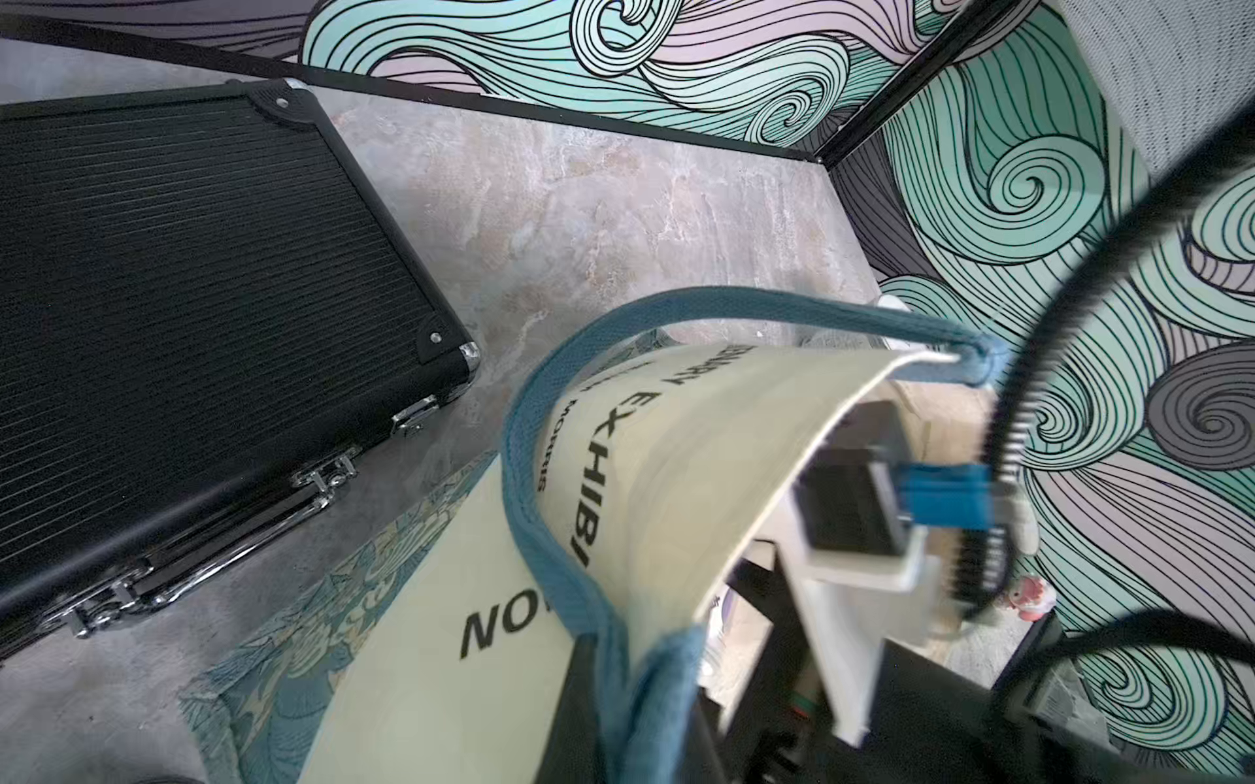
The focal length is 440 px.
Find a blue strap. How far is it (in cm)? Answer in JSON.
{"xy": [642, 709], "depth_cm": 7.1}
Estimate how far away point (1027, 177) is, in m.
0.58
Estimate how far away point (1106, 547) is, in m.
0.59
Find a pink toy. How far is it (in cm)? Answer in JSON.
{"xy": [1030, 594], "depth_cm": 53.8}
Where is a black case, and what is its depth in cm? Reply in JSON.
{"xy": [233, 330], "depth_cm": 21.9}
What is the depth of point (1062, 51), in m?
0.54
